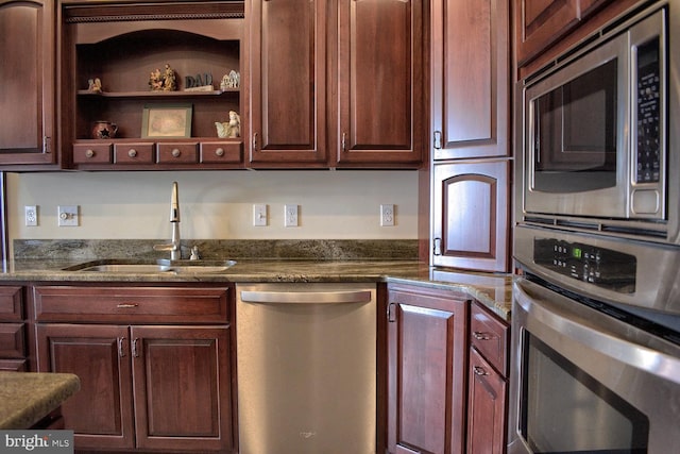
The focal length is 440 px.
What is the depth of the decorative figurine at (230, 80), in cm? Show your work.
Edges: (230, 70), (230, 90)
Actual size ≈ 10.4 cm
Size in the image = 90 - 70 = 20 px
Depth = focal length × actual size / size in the image = 440 × 10.4 / 20 = 228.8 cm
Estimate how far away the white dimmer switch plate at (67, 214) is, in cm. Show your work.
Edges: (57, 215), (79, 215)
Actual size ≈ 12.2 cm
Size in the image = 79 - 57 = 22 px
Depth = focal length × actual size / size in the image = 440 × 12.2 / 22 = 244.0 cm
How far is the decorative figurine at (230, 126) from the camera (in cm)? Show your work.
Edges: (230, 110), (230, 138)
Actual size ≈ 14.1 cm
Size in the image = 138 - 110 = 28 px
Depth = focal length × actual size / size in the image = 440 × 14.1 / 28 = 221.6 cm
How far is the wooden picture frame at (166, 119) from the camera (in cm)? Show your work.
Edges: (141, 121), (192, 120)
Actual size ≈ 27.2 cm
Size in the image = √((192 - 141)² + (121 - 120)²) = 51 px
Depth = focal length × actual size / size in the image = 440 × 27.2 / 51 = 234.7 cm
